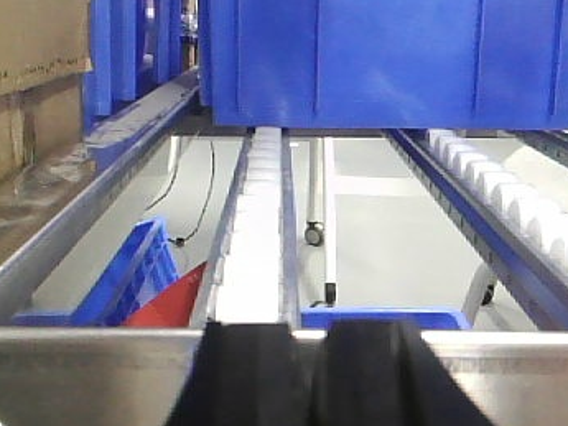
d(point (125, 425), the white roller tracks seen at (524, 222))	27.9 cm
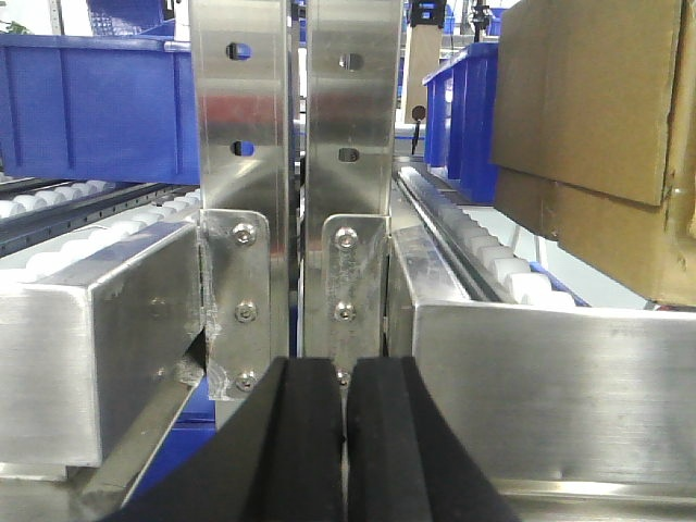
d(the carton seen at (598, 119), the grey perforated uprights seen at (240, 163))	23.5 cm
